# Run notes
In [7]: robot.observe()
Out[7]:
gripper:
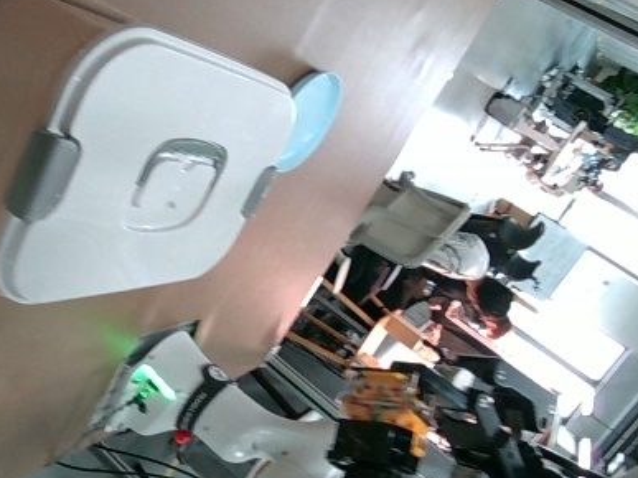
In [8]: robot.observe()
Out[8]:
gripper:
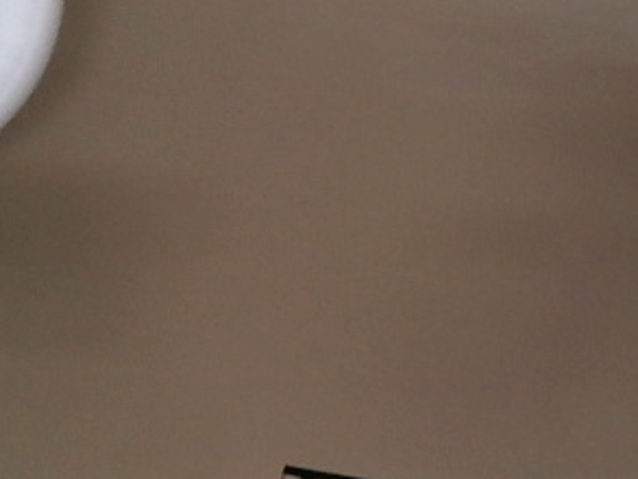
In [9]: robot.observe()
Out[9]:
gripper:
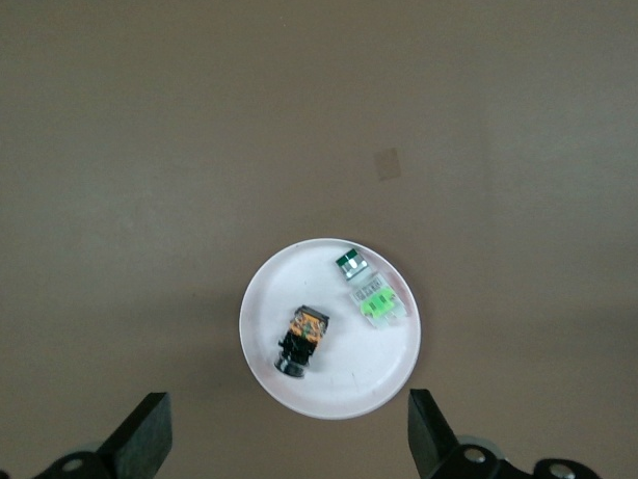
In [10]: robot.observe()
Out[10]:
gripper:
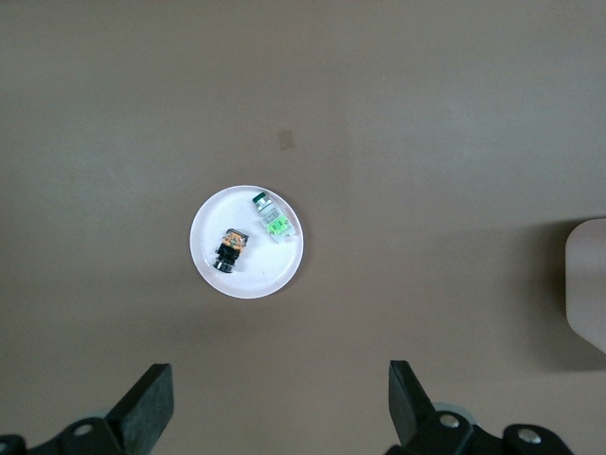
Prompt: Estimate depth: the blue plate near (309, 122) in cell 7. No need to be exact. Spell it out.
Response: one hundred eight centimetres

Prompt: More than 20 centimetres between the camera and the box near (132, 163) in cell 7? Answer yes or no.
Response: yes

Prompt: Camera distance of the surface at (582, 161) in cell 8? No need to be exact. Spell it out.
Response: forty-two centimetres

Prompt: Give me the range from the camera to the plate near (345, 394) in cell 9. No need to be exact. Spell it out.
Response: forty-two centimetres

